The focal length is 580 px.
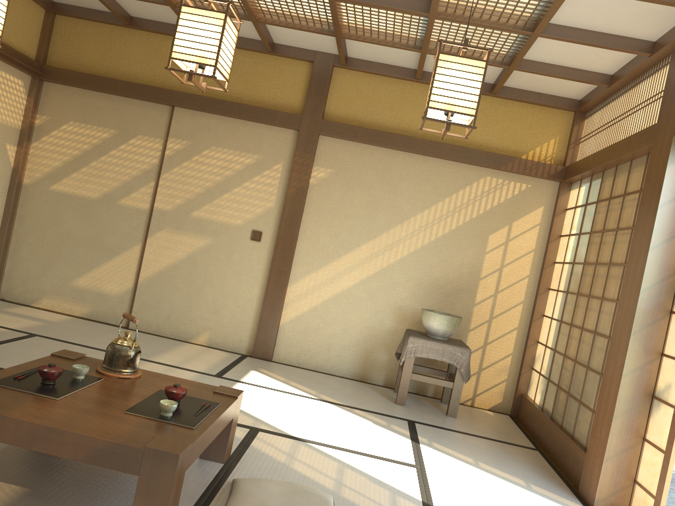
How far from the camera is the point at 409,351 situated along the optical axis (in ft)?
16.1

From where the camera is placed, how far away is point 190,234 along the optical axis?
5724mm

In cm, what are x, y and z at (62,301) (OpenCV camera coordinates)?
(-274, 48, 583)

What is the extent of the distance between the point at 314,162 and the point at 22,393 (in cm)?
372

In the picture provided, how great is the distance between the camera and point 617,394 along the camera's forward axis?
3389 mm

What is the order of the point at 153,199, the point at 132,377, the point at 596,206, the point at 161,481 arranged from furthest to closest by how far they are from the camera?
the point at 153,199 → the point at 596,206 → the point at 132,377 → the point at 161,481

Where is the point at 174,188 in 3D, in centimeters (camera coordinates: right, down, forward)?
(-160, -63, 574)

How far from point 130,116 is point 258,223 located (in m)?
1.67

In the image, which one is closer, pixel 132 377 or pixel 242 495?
pixel 242 495

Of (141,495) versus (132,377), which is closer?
(141,495)

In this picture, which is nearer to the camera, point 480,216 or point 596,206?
point 596,206

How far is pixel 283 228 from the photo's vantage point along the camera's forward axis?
5.58m

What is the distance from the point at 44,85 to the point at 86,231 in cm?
153

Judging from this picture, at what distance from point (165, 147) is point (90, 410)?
386cm

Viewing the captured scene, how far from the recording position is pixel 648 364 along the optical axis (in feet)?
11.1

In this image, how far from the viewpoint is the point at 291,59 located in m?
5.66

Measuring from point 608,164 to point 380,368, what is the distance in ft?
8.80

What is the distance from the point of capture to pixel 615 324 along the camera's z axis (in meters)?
3.62

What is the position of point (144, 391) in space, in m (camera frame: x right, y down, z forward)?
(-0.90, 0.65, 2.73)

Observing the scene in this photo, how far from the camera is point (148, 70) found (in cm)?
576

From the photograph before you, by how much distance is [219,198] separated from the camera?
571cm

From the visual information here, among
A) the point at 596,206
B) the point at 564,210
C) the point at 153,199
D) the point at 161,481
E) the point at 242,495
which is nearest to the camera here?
the point at 161,481

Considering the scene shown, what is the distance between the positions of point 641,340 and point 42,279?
5.33 metres
